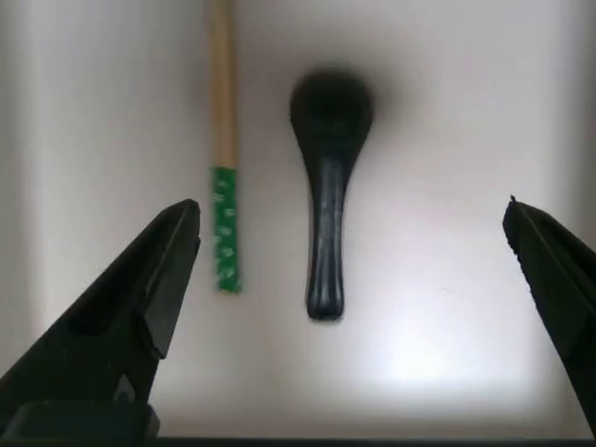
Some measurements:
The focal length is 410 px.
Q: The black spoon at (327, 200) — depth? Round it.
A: 9 in
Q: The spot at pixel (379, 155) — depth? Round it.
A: 9 in
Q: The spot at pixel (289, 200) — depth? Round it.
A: 10 in
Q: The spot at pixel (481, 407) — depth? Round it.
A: 11 in
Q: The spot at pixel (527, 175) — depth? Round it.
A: 9 in
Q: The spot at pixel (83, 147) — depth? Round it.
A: 10 in
